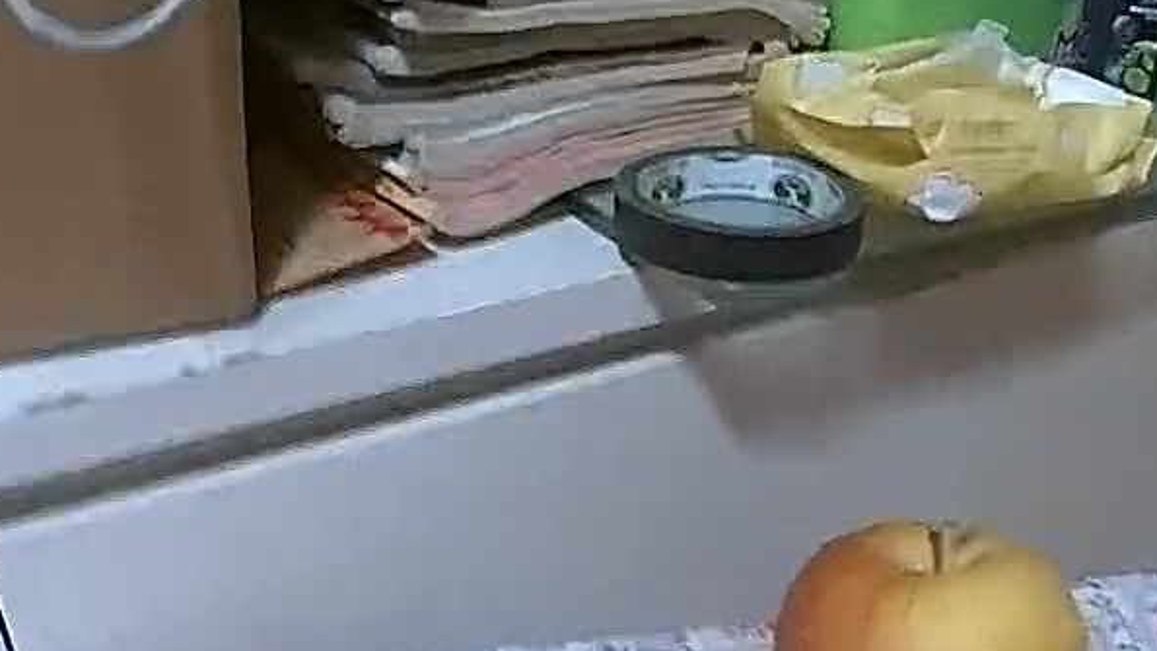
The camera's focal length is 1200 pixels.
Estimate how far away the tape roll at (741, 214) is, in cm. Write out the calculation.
Real size ~ 8.9 cm
Opposite edges: (611, 217), (864, 217)
Size in the image = 864 - 611 = 253 px
Distance from the camera = focal length * real size / size in the image = 1200 * 8.9 / 253 = 42.2 cm
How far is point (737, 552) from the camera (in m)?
0.53
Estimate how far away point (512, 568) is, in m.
0.46
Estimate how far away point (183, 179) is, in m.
0.35
